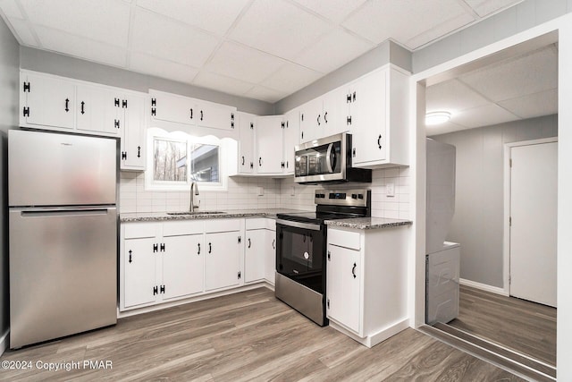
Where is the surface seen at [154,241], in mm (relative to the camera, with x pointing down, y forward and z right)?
(496, 2633, -1306)

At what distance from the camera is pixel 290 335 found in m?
2.23

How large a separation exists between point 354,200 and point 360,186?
20cm

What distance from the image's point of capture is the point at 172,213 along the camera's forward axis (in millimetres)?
3193

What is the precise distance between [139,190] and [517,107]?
4682mm

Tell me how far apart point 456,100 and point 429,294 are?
223 cm

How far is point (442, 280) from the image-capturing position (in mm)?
2680

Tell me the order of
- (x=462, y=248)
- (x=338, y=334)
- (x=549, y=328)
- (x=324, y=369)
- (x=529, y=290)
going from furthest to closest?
(x=462, y=248) → (x=529, y=290) → (x=549, y=328) → (x=338, y=334) → (x=324, y=369)

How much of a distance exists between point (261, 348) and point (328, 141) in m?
1.92

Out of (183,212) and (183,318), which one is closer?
(183,318)

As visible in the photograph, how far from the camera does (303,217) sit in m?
2.62

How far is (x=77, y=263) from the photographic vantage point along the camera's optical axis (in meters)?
2.17

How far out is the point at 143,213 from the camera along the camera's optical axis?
2.97m

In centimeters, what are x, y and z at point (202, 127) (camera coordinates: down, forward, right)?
(-79, 329, -104)

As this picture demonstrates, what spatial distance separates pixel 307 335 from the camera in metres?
2.22

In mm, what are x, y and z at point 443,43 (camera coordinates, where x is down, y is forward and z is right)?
(-1245, 2244, 1332)

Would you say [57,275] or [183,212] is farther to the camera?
[183,212]

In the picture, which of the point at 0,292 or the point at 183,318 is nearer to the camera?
the point at 0,292

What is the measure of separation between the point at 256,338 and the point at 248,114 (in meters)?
2.74

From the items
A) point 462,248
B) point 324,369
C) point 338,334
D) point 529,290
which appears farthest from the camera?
point 462,248

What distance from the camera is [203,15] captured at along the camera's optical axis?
6.56 feet

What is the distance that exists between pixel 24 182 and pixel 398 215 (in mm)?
3087

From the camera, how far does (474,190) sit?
4160 mm
